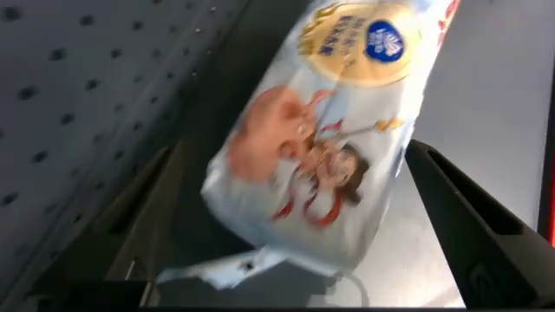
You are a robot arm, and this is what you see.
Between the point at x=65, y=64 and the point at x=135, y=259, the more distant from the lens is the point at x=65, y=64.
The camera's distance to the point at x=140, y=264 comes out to 8.5 centimeters.
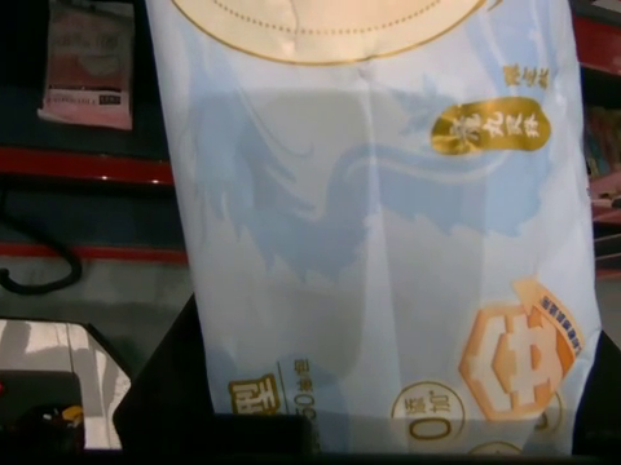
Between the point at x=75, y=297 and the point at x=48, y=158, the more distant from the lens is the point at x=75, y=297.
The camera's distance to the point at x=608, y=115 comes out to 92.1 centimeters.
